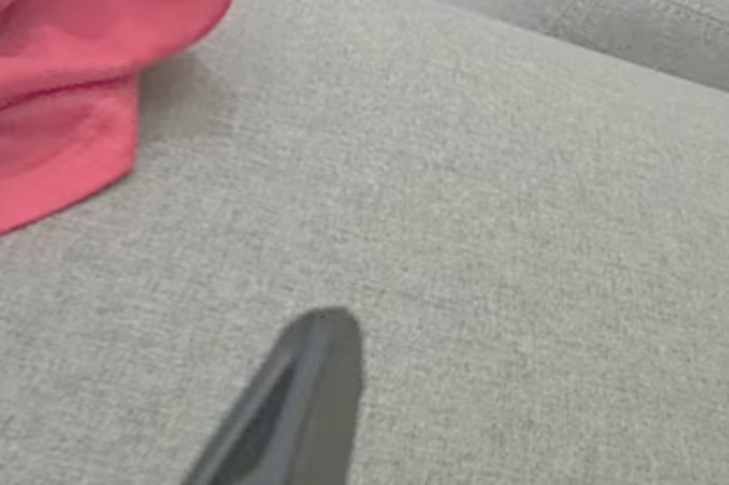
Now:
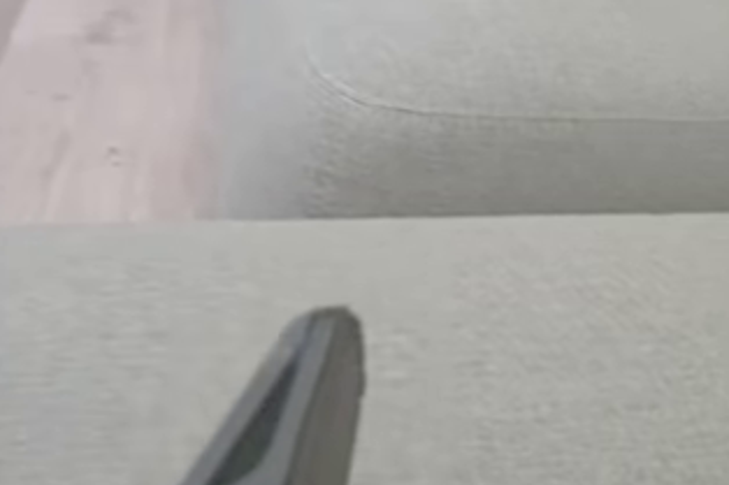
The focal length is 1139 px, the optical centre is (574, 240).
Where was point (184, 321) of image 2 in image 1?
[483, 71]
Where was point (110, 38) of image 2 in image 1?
out of view
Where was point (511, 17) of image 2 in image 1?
out of view
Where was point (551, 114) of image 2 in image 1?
out of view
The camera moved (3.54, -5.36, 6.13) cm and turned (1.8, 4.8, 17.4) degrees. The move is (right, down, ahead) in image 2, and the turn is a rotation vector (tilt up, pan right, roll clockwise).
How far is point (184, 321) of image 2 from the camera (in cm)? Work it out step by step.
Match in image 1: (483, 71)
Lens distortion: small
Without the rotation = (483, 71) rotated by (-1.8, -4.8, -17.4) degrees = (346, 155)
Parallax in y = 155 - 321 = -166 px
Pixels from centre = 155 - 240 = -85 px
Depth = (focal length * move down - pixels from centre * move ahead) / parallax = (1139 * (-5.36) - (-85) * 6.13) / (-166) = (-6105.04 - (-521.05)) / (-166) = -5583.99 / (-166) = 33.6 cm
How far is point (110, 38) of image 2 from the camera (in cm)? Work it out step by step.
Match in image 1: out of view, so can't triangulate
Estimated depth ~ 144.6 cm
